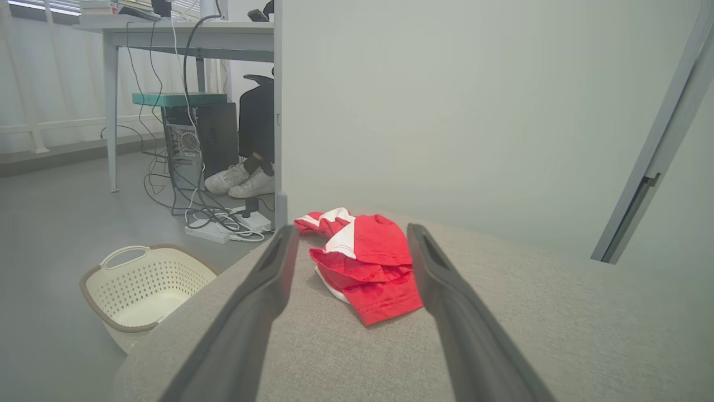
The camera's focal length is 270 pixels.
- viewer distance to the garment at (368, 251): 13.2 in
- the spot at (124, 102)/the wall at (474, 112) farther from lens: the spot at (124, 102)
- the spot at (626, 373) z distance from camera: 9.5 in
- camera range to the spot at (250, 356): 2.4 in
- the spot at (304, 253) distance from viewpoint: 15.9 in
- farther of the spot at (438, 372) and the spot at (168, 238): the spot at (168, 238)
